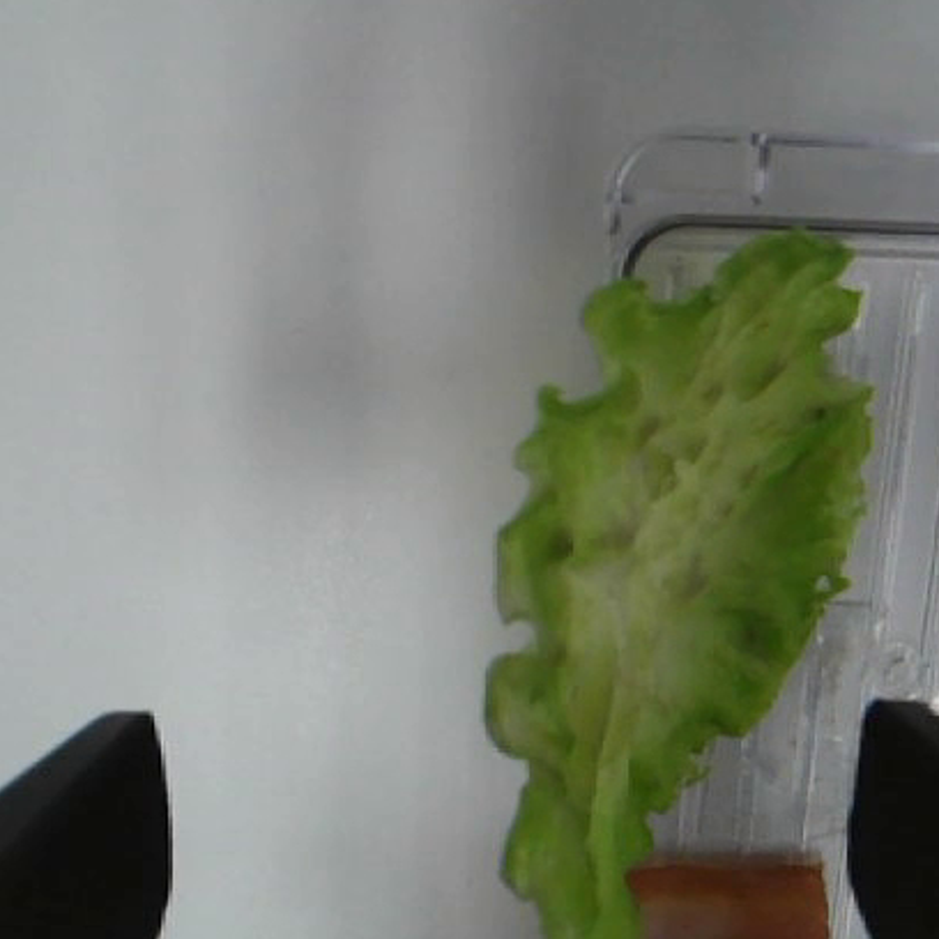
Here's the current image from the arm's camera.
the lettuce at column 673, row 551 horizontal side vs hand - Right.
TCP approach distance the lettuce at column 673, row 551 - 2.6 inches.
